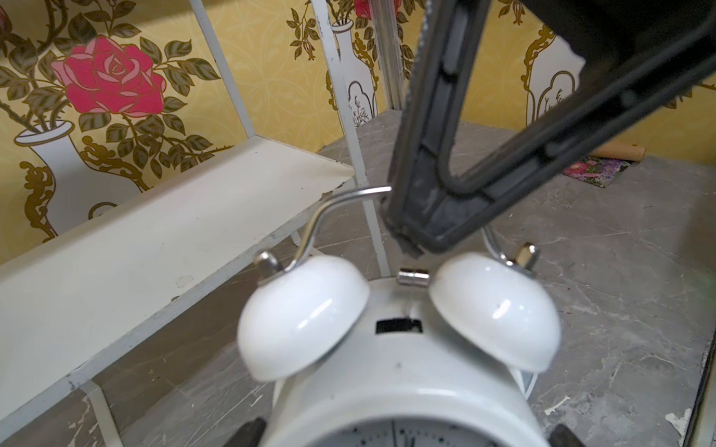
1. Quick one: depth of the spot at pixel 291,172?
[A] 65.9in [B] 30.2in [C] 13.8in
C
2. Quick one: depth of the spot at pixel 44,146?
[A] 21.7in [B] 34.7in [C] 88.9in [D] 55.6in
A
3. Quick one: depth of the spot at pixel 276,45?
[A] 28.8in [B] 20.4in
A
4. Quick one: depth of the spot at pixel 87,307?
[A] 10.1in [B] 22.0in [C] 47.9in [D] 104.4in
A
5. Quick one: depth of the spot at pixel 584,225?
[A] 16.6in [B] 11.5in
A
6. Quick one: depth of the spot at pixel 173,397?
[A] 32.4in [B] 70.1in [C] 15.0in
C
